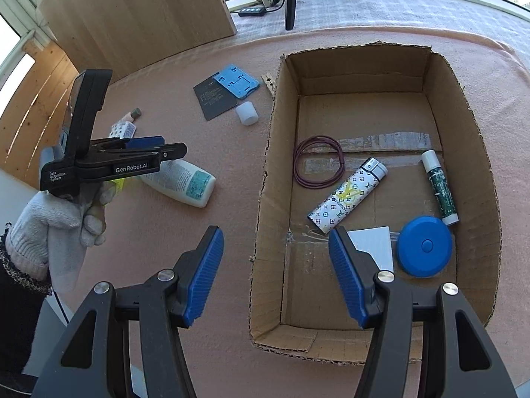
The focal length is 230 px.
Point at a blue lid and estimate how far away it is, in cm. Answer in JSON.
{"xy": [424, 245], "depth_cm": 14.5}
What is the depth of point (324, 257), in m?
0.18
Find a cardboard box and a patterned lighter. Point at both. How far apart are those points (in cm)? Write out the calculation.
Cardboard box: at (391, 103), depth ≈ 22.2 cm
Patterned lighter: at (368, 175), depth ≈ 19.2 cm
Gap in the image plane ≈ 9.0 cm
Depth gap = 22.2 - 19.2 = 3.0 cm
Total distance = √(gap in the image plane² + depth gap²) = √(9.0² + 3.0²) = 9.5 cm
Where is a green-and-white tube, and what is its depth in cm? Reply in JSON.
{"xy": [433, 167], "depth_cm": 17.1}
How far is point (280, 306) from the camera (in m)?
0.17
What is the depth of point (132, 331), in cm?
20.3
